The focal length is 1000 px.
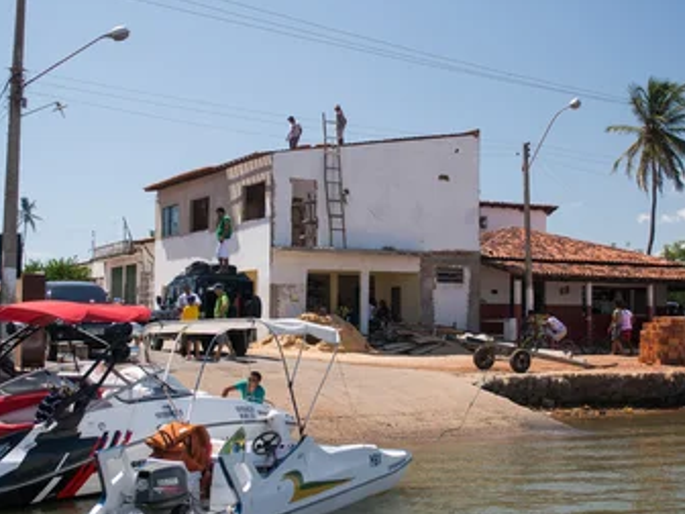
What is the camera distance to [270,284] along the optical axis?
3009 cm

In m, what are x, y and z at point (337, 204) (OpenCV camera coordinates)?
(-0.15, -1.64, 31.59)

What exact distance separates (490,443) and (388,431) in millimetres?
1875

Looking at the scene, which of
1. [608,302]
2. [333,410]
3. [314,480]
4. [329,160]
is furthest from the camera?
[608,302]

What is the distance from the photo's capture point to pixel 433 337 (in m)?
30.3

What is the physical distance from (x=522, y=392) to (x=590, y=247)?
1807cm

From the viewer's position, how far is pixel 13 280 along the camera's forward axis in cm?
1992

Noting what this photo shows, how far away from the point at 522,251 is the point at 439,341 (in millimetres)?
8304

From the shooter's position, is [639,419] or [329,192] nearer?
[639,419]

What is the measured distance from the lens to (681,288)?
1513 inches

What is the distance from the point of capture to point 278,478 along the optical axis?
35.6 feet

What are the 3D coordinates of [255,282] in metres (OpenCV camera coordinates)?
(-2.71, 0.80, 31.45)

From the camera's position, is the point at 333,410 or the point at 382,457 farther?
the point at 333,410

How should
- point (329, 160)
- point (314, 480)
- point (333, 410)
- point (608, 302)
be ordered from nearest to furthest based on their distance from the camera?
1. point (314, 480)
2. point (333, 410)
3. point (329, 160)
4. point (608, 302)

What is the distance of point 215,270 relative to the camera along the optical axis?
28.5 m

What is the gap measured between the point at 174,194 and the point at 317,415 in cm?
2165

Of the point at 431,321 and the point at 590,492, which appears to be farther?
the point at 431,321

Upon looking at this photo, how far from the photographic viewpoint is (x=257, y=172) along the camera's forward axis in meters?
31.4

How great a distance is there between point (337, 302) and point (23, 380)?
21.5 meters

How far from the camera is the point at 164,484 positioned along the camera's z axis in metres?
10.1

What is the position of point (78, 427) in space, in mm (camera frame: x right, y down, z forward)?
(-3254, 2100, 12493)

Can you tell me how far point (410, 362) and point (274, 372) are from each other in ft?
17.1

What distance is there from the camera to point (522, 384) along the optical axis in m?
23.6
